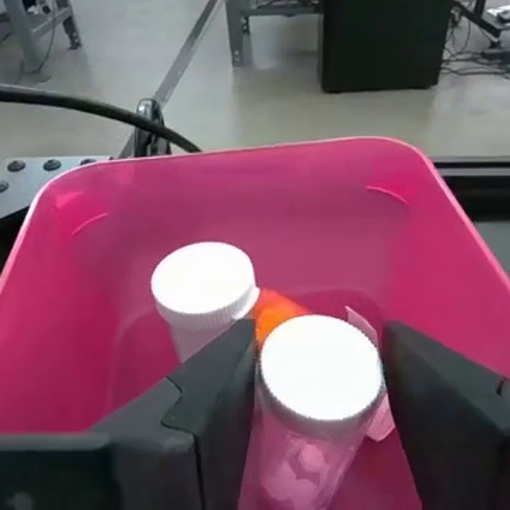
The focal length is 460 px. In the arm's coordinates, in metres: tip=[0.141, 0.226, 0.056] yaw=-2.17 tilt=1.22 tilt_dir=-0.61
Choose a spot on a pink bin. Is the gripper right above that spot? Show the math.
Pink bin: at (444, 262)
Where the gripper would land: (321, 339)
Offset right in the picture ≈ 0.039 m
Offset up in the picture ≈ 0.033 m
Picture right, in the arm's axes = (cos(yaw), sin(yaw)) = (cos(-2.17), sin(-2.17)) = (-0.564, -0.826)
Picture up, in the arm's axes = (-sin(yaw), cos(yaw)) = (0.826, -0.564)
Move = offset right × picture right + offset up × picture up = 0.039 × (-0.564, -0.826) + 0.033 × (0.826, -0.564) = (0.005, -0.051) m
Target = tip + move = (0.141, 0.226) + (0.005, -0.051) = (0.146, 0.175) m
Length of the move = √(0.005² + (-0.051)²) = 0.051 m
Lined up (within 0.02 m)? 0.051 ≥ 0.02, so no
